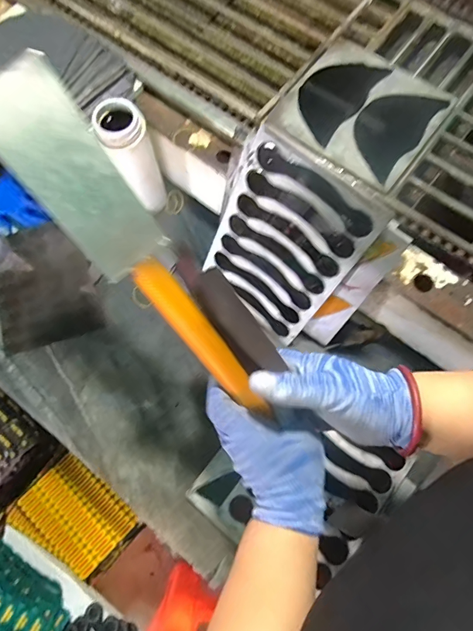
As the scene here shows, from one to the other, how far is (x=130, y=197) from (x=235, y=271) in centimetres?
21.9

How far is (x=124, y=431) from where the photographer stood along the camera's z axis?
55.1 cm

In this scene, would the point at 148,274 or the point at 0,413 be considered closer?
the point at 148,274

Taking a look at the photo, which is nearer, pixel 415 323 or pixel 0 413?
pixel 415 323

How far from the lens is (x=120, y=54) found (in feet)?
1.831

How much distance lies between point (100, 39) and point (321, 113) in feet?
2.168

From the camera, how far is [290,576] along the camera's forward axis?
30.1cm

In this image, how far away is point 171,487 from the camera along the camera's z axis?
0.530 metres

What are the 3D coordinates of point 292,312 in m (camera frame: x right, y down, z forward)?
(0.074, -0.004, 0.543)

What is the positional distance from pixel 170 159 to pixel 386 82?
1.072 feet

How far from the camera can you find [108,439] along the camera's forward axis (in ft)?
1.798

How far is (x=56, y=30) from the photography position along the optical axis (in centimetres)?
54.6

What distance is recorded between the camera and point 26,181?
338 mm

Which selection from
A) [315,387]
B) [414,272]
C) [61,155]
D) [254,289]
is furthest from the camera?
[254,289]

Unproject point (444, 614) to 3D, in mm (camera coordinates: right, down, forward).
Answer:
(108, 155, 211)

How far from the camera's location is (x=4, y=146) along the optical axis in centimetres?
33.0

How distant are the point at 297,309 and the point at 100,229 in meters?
0.273

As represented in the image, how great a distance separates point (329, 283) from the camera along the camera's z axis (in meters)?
0.484

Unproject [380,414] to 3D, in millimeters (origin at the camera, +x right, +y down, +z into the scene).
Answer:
(110, 75, 311)

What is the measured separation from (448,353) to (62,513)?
67.2cm

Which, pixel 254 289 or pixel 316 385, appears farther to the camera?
pixel 254 289

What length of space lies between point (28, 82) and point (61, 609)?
74.0 cm

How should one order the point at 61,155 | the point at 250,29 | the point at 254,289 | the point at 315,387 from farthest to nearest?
the point at 250,29
the point at 254,289
the point at 61,155
the point at 315,387
